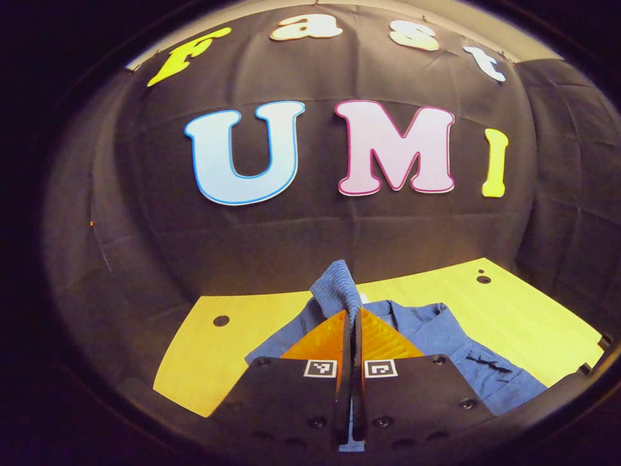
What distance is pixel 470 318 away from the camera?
1.186 ft

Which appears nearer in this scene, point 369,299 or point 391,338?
point 391,338

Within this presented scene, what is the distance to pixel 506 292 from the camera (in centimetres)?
39.3

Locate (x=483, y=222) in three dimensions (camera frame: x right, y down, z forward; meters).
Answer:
(0.614, -0.047, 0.553)

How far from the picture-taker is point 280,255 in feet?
2.05

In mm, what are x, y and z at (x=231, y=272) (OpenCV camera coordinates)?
(-268, 144, 651)

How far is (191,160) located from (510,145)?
108.5 centimetres

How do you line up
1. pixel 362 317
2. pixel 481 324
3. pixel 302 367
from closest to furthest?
pixel 302 367 < pixel 362 317 < pixel 481 324

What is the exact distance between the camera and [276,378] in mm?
60

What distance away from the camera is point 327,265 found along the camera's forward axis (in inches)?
25.22

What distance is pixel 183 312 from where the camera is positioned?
0.71 m

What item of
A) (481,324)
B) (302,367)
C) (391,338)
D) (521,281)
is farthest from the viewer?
(521,281)

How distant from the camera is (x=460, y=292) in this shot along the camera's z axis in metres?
0.48

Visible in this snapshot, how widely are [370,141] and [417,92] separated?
0.25 metres

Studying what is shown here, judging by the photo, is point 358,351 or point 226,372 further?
point 226,372

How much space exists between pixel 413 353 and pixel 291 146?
0.55 m

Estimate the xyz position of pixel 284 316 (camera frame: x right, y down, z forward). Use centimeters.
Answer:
(-8.3, 26.5, 54.4)

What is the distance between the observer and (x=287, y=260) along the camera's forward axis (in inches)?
24.87

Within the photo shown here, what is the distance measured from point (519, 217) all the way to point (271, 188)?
3.190ft

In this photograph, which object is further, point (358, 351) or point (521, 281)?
point (521, 281)

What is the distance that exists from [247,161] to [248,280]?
0.42m

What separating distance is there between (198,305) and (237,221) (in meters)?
0.38

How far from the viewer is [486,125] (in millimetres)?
417
